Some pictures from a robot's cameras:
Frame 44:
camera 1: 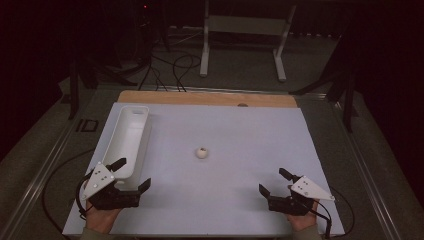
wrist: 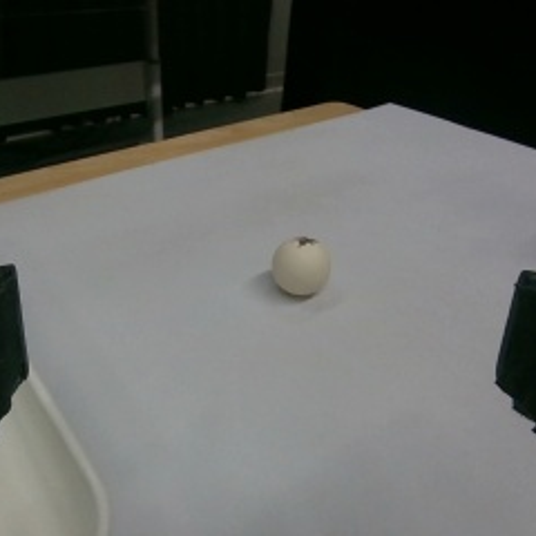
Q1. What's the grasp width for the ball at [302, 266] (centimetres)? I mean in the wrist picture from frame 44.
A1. 3.8

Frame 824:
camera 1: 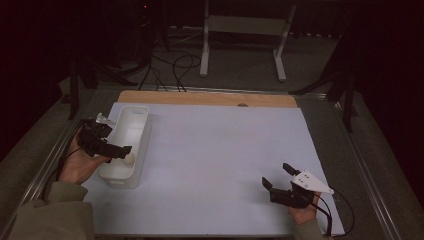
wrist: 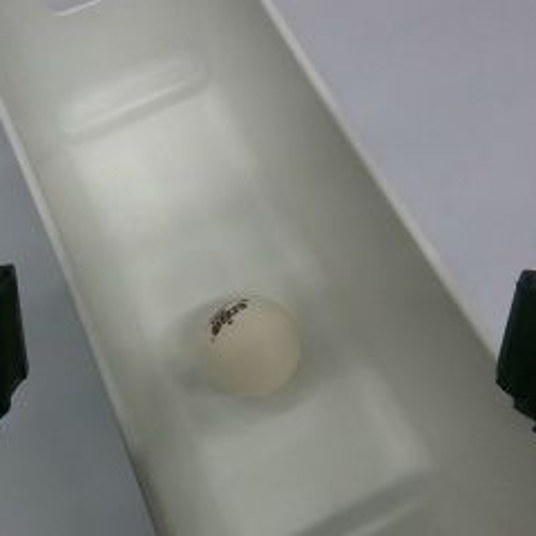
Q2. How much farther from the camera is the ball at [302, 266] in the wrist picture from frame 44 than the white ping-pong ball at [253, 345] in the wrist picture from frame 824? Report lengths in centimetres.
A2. 13.3

